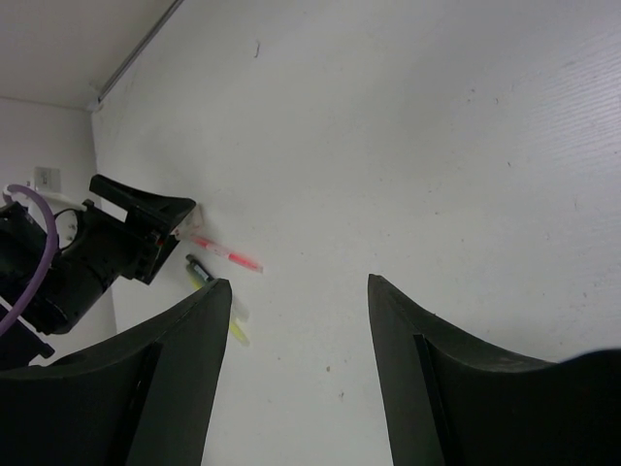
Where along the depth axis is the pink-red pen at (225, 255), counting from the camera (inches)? 18.6
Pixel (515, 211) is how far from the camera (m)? 0.254
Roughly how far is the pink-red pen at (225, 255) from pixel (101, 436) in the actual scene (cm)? 41.9
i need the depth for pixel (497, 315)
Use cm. 26.4
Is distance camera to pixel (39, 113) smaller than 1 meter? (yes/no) Yes
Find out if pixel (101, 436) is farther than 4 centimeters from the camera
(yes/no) Yes
